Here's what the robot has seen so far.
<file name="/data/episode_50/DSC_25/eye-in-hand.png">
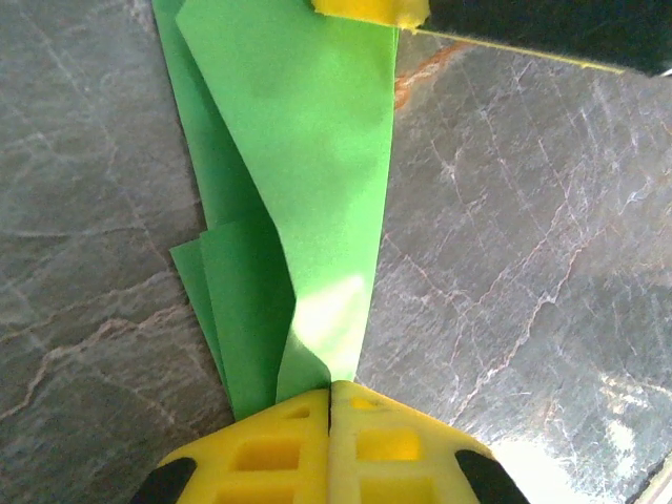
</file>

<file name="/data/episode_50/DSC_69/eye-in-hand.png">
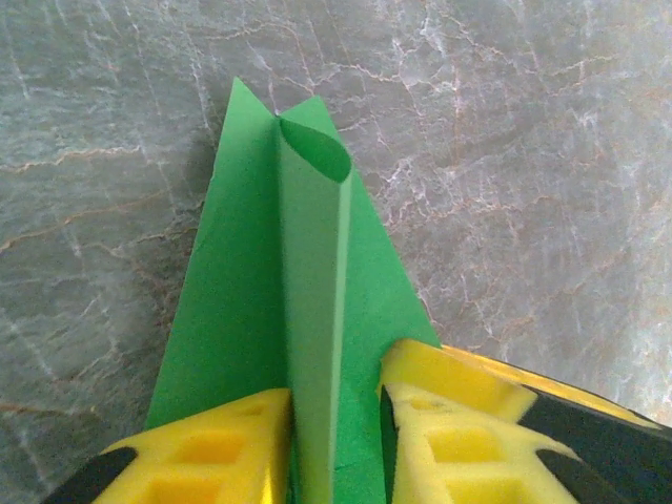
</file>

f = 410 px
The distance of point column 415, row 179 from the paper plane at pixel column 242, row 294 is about 8.5 centimetres.
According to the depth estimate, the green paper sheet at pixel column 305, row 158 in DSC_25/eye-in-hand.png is 8.7 centimetres from the camera.
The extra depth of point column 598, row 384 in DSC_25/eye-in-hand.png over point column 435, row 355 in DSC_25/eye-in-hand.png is 4.4 centimetres.
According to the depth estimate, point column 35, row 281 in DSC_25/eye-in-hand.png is 6.6 centimetres from the camera.
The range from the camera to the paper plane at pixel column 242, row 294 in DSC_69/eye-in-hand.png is 9.8 centimetres.
